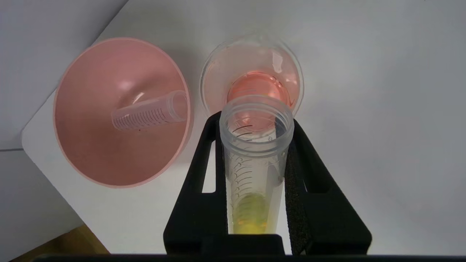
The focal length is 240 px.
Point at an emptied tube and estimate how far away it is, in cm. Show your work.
Pixel: (150, 114)
Endpoints: (147, 99), (152, 127)
Apparent size = √((152 - 147)² + (127 - 99)²) = 28 px
Real size ≈ 3.0 cm
Depth = focal length · real size / apparent size = 240 · 3.0 / 28 = 25.7 cm
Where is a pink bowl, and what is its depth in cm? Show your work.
Pixel: (91, 159)
Endpoints: (121, 38), (121, 186)
Apparent size = 186 - 38 = 148 px
Real size ≈ 15.1 cm
Depth = focal length · real size / apparent size = 240 · 15.1 / 148 = 24.5 cm
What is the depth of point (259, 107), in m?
0.120
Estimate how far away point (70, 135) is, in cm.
25.2
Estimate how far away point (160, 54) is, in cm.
23.6
